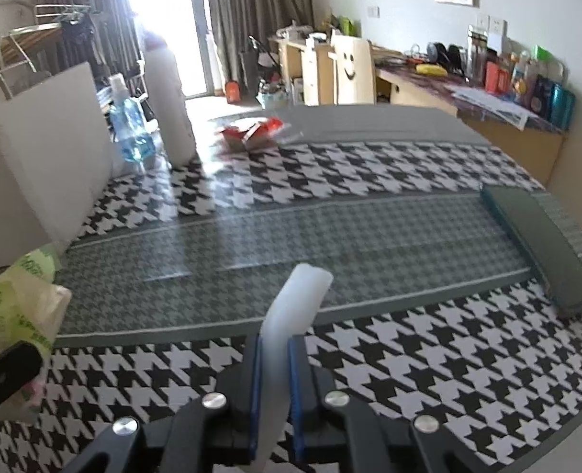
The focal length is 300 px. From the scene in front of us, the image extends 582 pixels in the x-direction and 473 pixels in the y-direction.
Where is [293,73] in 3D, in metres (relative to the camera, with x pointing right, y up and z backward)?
(0.042, 1.449, -2.310)

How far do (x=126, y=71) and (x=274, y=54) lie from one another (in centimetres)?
180.2

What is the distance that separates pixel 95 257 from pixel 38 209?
7.5 centimetres

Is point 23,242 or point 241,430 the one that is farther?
point 23,242

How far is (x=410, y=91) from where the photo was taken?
0.72 meters

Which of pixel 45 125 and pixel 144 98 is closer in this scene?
pixel 45 125

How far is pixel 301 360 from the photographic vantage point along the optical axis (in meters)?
0.10

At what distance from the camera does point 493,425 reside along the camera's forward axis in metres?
0.11

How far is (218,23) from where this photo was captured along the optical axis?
274.5cm

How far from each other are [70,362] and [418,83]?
91.7 cm

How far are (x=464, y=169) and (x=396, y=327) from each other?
25.2 cm

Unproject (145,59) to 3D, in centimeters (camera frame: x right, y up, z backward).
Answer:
(-15.5, 20.1, -25.2)

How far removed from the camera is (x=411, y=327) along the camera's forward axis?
16.3 centimetres

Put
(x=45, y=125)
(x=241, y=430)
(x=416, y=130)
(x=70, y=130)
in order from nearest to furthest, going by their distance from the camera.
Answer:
(x=241, y=430) → (x=45, y=125) → (x=70, y=130) → (x=416, y=130)

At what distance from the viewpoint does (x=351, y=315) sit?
17.2 cm

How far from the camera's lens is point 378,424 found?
64 mm

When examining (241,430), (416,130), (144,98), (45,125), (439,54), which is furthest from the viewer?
(144,98)

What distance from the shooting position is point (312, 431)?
0.221 ft

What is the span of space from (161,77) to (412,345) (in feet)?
1.09

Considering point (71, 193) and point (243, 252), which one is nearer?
point (243, 252)

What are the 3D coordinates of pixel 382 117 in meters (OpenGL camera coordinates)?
(0.148, 0.195, -0.434)

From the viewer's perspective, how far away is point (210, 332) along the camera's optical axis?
16.6 cm

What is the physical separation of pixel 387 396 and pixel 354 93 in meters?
1.14
